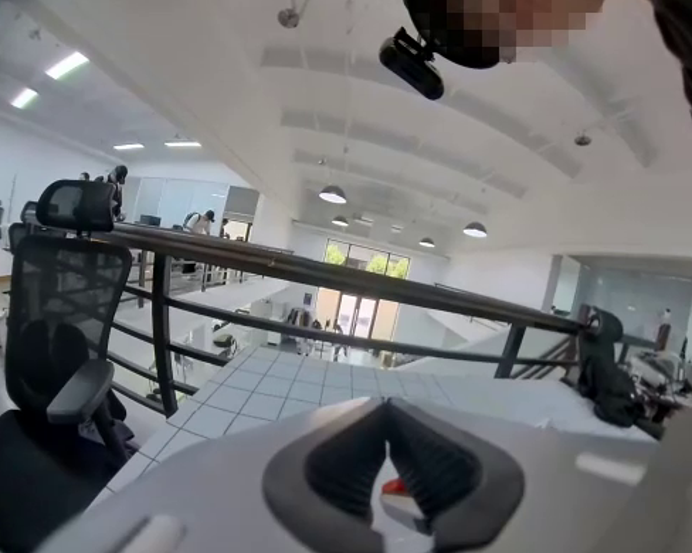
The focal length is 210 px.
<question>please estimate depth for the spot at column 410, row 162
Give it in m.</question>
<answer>4.40</answer>
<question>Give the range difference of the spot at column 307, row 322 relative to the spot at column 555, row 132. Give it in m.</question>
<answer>4.65</answer>
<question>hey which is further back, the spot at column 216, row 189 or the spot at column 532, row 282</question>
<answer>spot at column 216, row 189</answer>
